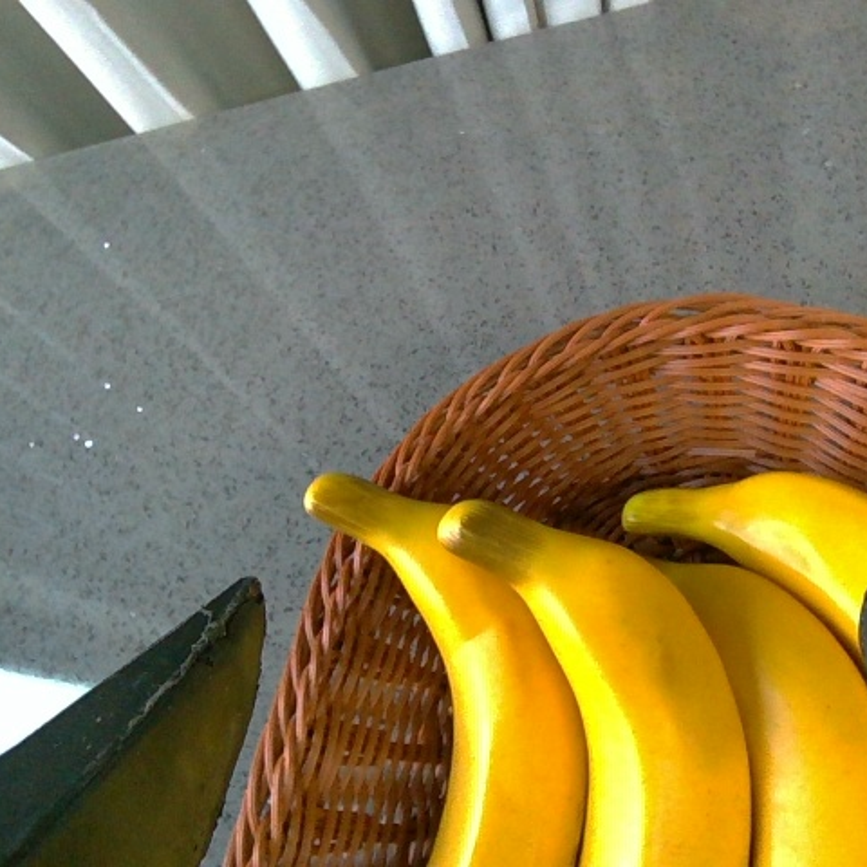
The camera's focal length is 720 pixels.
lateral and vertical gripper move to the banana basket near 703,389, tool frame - Right 2.3 in, down 1.4 in
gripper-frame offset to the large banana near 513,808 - Left 0.2 in, down 4.3 in, forward 1.6 in
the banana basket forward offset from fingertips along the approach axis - 5.5 in
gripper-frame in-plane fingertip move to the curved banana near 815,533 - Right 3.2 in, down 2.1 in
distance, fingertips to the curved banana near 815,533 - 5.1 in
